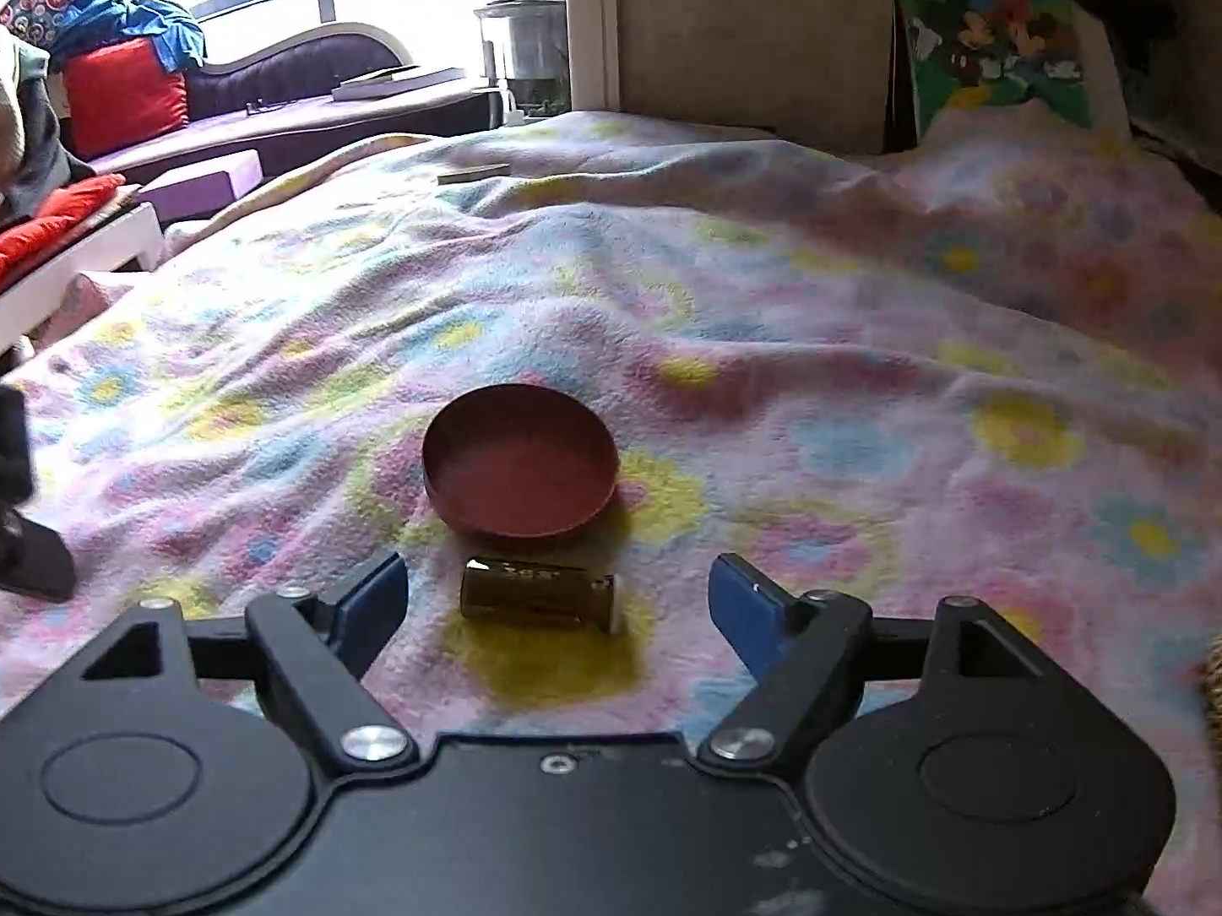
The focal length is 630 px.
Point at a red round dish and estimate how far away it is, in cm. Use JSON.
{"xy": [519, 472], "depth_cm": 24.0}
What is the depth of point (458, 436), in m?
0.246
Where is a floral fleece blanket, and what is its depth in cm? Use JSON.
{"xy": [843, 324], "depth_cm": 32.1}
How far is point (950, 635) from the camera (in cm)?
7.3
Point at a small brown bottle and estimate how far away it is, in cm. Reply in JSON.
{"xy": [539, 596], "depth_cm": 19.8}
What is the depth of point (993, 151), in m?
0.428
